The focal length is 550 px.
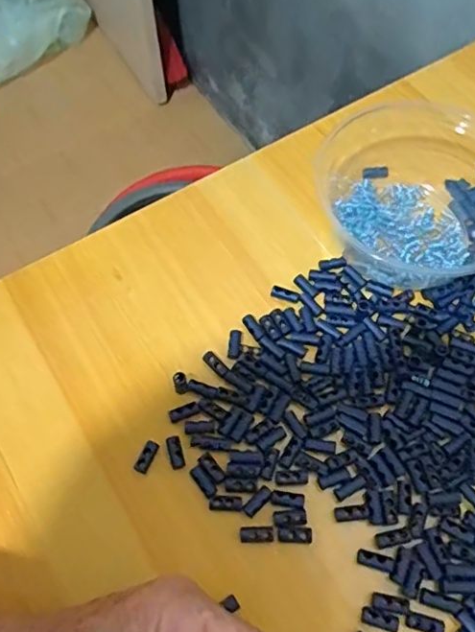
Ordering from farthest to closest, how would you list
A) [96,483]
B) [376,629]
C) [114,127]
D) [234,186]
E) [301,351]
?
[114,127]
[234,186]
[301,351]
[96,483]
[376,629]

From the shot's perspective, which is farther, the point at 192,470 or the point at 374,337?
the point at 374,337

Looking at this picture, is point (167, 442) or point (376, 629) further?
point (167, 442)

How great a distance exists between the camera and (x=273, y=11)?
2.760 ft

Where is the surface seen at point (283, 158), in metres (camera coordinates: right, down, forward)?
(0.036, -0.122, 0.428)

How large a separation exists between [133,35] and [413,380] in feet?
3.217

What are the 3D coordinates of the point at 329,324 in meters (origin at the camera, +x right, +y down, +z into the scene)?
(0.060, 0.006, 0.356)

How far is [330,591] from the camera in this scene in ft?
0.952

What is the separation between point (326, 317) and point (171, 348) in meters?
0.103

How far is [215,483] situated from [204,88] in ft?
3.064

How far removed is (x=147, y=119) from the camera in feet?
3.631

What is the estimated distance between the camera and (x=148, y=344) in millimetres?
353

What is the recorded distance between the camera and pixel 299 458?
0.318m

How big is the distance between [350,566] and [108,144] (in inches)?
39.26

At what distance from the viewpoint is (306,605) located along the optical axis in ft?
0.942

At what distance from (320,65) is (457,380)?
60.2 cm

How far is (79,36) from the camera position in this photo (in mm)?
1166

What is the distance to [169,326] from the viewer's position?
358mm

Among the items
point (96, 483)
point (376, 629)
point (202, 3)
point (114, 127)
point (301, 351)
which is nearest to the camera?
point (376, 629)

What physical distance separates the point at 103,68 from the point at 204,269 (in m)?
0.924

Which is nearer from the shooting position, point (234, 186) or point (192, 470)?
point (192, 470)

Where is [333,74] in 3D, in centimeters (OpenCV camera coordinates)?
(13.5, -34.1, 78.1)

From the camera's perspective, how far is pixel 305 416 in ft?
1.079
